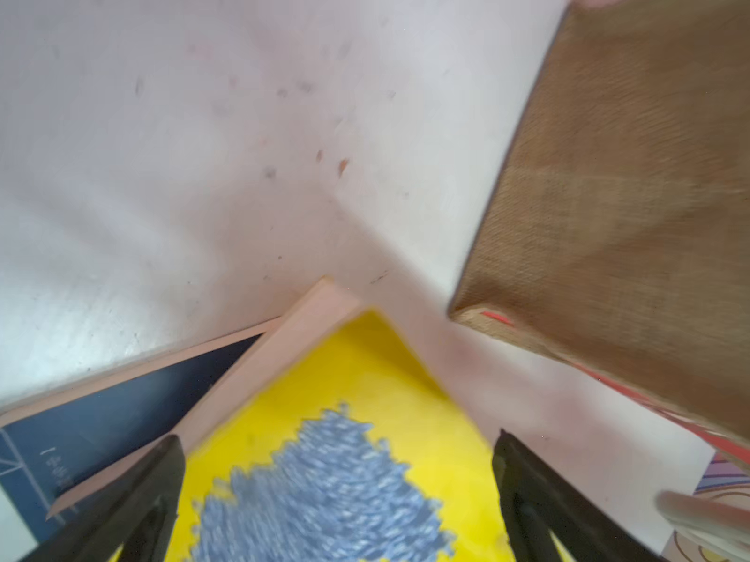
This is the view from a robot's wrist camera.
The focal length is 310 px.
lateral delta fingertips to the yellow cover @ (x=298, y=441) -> 1.3 cm left.
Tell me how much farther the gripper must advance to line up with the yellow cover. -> 1.2 cm.
